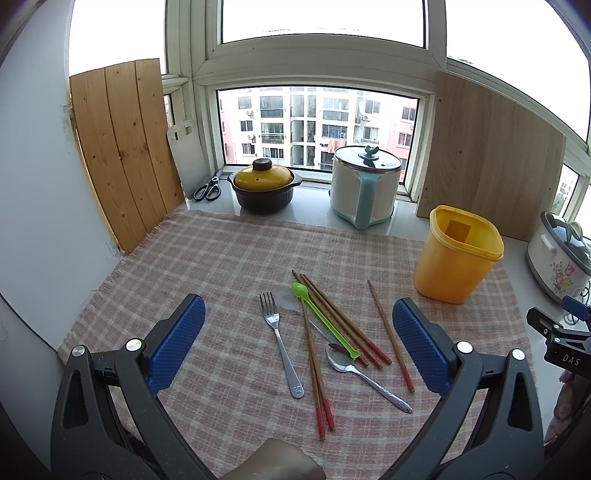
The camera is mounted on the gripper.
(1) Please report the distance between the lens and the spot at pixel (259,270).
Solution: approximately 42.9 cm
(2) I want to know how far the spot at pixel (384,182) is from the camera.
Solution: approximately 46.4 cm
(3) The spot at pixel (291,128) and the spot at pixel (396,88): which of them is farther from the lens?
Solution: the spot at pixel (291,128)
(4) Estimate the true distance between the spot at pixel (259,270) and the spot at pixel (120,120).
Solution: approximately 46.3 cm
(5) How far is the spot at pixel (218,367) from where the picture was taken?
Solution: approximately 27.3 cm
(6) In this picture, how far from the camera is the spot at pixel (207,244)?
Solution: approximately 48.7 cm
(7) how far away is the spot at pixel (291,128) from the spot at pixel (218,367)
Solution: approximately 66.6 cm
(8) Find the distance between the spot at pixel (120,120) and the camera.
Solution: approximately 34.9 cm
